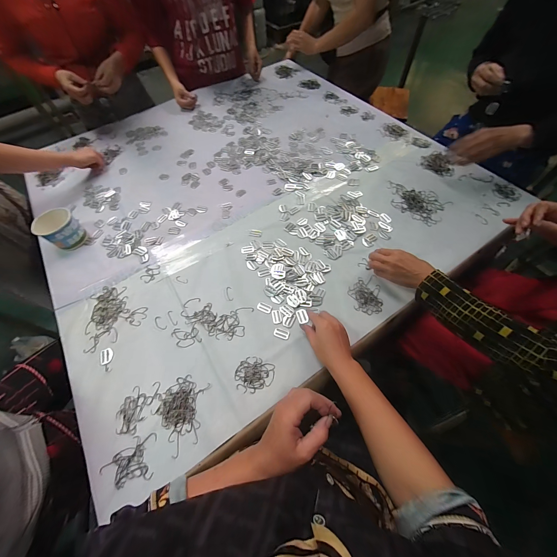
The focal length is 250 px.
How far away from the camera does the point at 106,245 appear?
0.695 meters

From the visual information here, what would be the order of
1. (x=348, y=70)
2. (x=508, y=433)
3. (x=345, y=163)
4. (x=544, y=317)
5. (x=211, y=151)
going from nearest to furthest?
(x=544, y=317) → (x=508, y=433) → (x=345, y=163) → (x=211, y=151) → (x=348, y=70)

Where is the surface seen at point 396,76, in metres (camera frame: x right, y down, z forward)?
(0.892, -1.527, 1.868)

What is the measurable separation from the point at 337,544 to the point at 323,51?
1.565m

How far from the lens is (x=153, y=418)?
467 millimetres

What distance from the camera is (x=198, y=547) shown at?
0.692 ft

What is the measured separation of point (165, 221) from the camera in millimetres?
730

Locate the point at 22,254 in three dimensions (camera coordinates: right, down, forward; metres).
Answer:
(-0.858, -0.082, 0.827)

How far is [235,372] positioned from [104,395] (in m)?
0.264

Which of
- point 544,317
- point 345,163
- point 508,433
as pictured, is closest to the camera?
point 544,317

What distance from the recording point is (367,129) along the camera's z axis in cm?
89.8

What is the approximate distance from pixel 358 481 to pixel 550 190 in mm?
1717

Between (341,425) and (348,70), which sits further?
(348,70)

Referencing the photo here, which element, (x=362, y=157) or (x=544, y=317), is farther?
(x=362, y=157)

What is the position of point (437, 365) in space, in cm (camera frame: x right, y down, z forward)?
(40.2, 22.1, 62.6)

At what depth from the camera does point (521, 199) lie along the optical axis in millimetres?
682

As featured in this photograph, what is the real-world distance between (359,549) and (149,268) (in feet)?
2.120

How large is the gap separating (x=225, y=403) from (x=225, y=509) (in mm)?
237

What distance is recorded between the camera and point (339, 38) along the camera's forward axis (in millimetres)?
1074

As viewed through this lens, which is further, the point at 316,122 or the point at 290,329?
the point at 316,122

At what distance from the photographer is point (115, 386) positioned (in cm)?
49.9

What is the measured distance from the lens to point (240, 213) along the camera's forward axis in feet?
2.384

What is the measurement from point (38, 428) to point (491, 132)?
1263mm
